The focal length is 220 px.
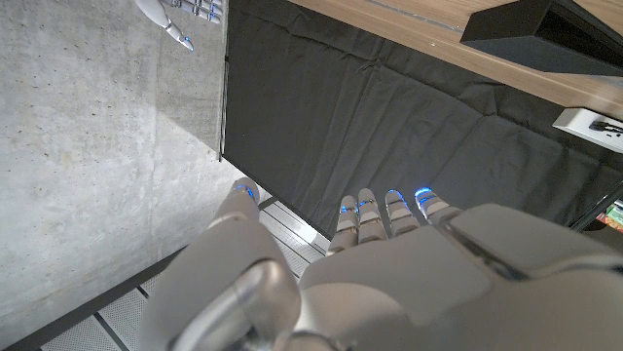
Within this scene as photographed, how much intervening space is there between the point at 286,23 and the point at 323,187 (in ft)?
2.253

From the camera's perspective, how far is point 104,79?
80.6cm

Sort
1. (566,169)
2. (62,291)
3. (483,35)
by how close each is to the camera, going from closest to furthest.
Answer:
1. (483,35)
2. (566,169)
3. (62,291)

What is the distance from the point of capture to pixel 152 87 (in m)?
0.953

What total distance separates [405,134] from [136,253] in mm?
1572

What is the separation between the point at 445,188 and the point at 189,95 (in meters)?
1.253

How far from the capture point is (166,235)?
142.6cm

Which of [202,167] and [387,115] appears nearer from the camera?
[387,115]

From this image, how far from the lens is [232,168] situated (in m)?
1.669

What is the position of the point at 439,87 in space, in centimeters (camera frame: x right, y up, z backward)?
(43.0, 30.7, -73.0)

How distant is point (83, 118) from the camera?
80.4 cm

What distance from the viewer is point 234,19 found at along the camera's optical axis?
1063 millimetres

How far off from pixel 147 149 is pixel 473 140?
1396mm

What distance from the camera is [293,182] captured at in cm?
117.8

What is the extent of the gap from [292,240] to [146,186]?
4.090 ft

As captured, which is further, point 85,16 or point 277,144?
point 277,144

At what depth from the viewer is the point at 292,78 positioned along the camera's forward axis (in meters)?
0.995

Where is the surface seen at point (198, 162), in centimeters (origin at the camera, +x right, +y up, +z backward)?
(-72.5, 13.9, -136.8)

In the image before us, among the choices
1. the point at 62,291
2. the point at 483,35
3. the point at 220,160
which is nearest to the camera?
the point at 483,35

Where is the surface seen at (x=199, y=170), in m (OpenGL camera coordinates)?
(-0.736, 0.096, -1.401)

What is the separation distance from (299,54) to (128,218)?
3.812 ft

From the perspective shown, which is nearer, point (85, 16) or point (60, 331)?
point (85, 16)

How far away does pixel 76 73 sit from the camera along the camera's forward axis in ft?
2.413
